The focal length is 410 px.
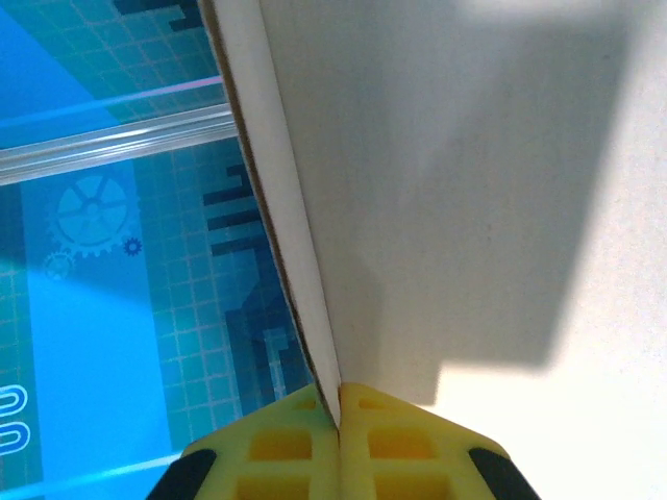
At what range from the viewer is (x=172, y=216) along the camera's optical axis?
0.659 m

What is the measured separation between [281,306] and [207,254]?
145mm

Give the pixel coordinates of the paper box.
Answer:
(469,208)

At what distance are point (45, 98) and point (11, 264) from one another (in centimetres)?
27.3

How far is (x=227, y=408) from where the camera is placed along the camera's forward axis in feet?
1.974

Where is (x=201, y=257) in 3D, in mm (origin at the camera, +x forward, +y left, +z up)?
(645, 211, -6)

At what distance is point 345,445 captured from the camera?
64mm

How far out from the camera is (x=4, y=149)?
2.132 feet

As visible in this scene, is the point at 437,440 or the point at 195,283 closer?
the point at 437,440

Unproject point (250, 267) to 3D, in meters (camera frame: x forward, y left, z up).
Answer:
(0.641, 0.132, -0.020)

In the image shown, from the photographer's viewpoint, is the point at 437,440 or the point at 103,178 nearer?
the point at 437,440

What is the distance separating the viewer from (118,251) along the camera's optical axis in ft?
2.134

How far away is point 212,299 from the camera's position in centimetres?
63.3

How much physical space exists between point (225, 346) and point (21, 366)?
1.033 feet

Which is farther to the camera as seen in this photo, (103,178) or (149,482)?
(103,178)

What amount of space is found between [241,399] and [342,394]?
0.571m

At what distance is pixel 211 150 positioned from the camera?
67.8 cm

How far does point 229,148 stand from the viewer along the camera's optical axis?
0.678 metres
